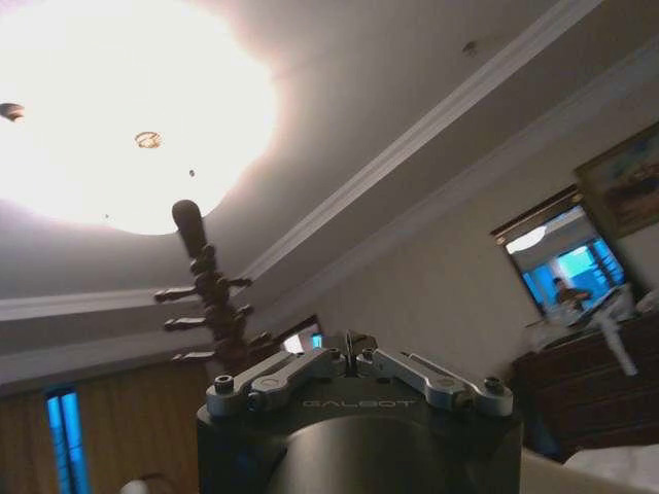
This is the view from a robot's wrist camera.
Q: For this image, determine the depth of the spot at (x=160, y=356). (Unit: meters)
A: Close to 4.61 meters.
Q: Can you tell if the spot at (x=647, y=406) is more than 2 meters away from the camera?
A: yes
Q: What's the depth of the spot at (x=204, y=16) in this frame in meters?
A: About 1.56 meters.
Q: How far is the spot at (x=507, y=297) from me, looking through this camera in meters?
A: Approximately 3.51 meters.
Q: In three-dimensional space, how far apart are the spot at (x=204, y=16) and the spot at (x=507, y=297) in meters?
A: Around 3.13 meters, point to point.
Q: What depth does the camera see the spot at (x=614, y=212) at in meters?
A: Maybe 2.98 meters.
